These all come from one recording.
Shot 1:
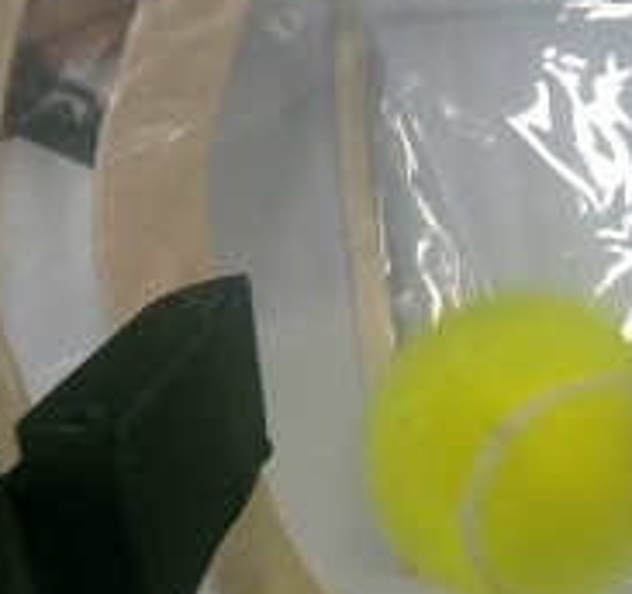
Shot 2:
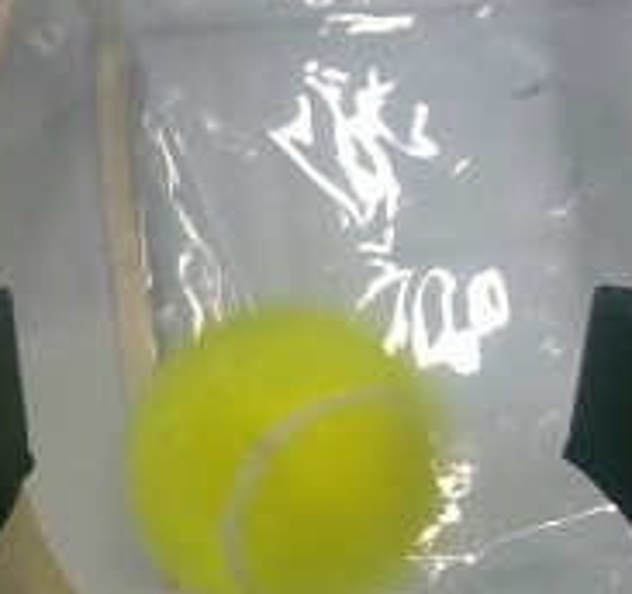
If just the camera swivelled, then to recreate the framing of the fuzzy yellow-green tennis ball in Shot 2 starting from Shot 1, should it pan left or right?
Right

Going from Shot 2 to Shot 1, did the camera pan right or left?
Left

